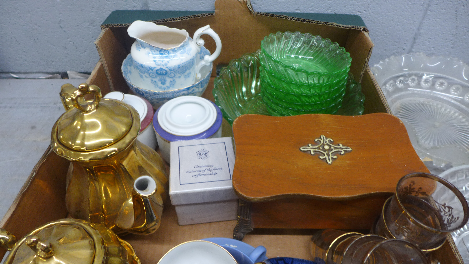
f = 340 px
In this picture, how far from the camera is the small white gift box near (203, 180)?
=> 18.1 in
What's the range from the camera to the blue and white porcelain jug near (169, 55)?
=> 22.1 in
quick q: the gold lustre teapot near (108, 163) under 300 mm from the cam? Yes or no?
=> No
